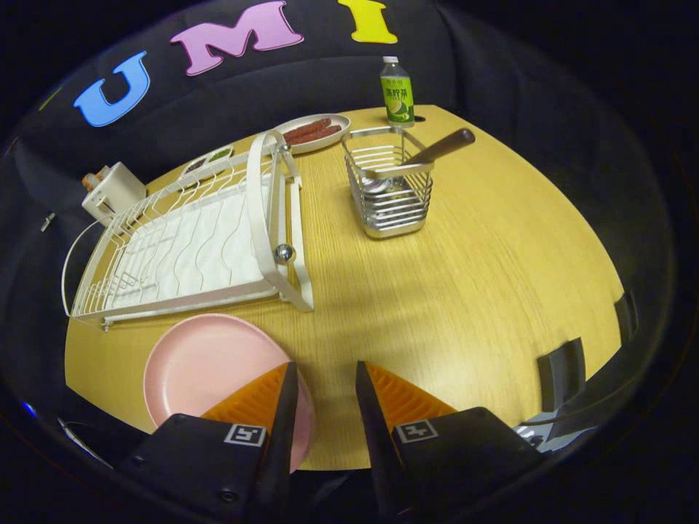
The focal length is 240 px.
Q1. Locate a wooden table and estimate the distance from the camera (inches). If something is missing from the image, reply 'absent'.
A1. (473, 291), 8.0 in

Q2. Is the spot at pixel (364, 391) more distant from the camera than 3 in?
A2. Yes

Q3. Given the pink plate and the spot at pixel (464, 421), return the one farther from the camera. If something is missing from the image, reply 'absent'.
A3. I think the pink plate.

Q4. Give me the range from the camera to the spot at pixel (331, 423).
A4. That's 6.0 in.

